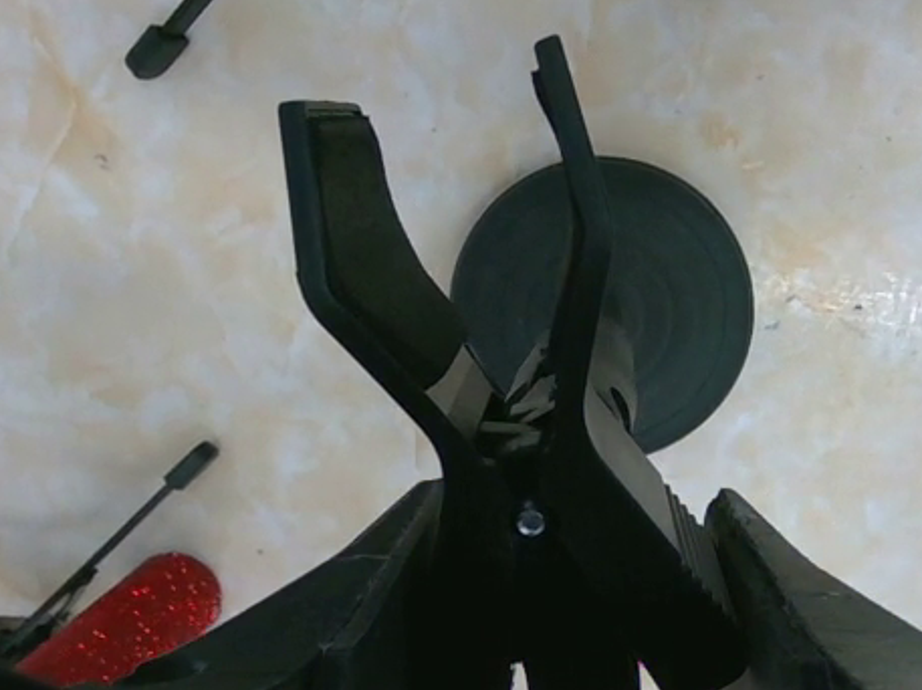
Work out how far the gripper fingertips are from the red microphone. (in cm)
24.4
